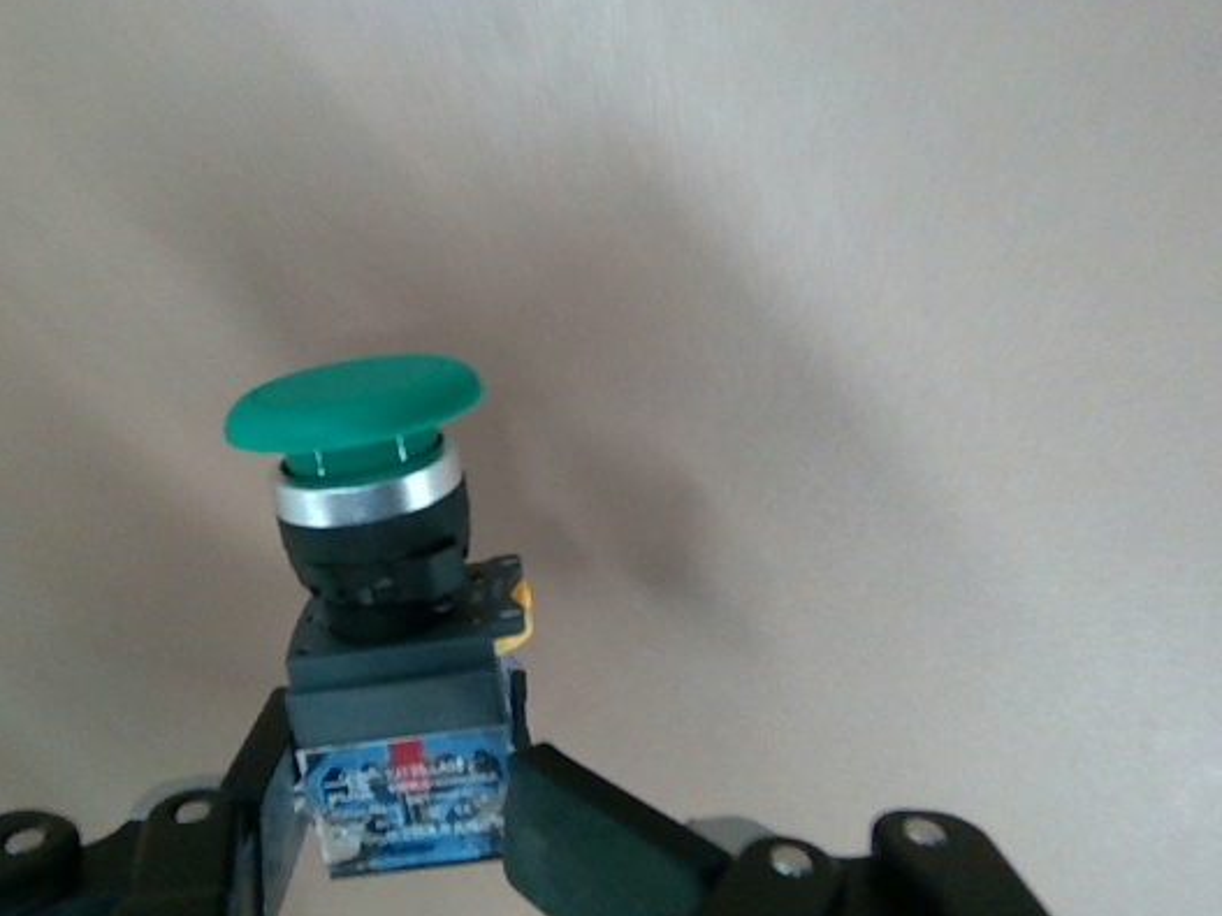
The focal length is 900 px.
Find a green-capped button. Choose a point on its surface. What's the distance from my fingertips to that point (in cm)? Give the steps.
Where the fingertips would meet: at (426, 745), depth ≈ 16.4 cm
Green-capped button: at (348, 420), depth ≈ 13.3 cm
Ahead = object depth − fingertip depth = 13.3 − 16.4 = -3.1 cm
Right of the fingertips ≈ -0.9 cm
Down from the fingertips ≈ -5.9 cm
Total distance = √(ahead² + right² + down²) = √((-3.1)² + (-0.9)² + (-5.9)²) = 6.7 cm
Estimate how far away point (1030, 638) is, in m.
0.220
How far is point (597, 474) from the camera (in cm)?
21.6
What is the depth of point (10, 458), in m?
0.227
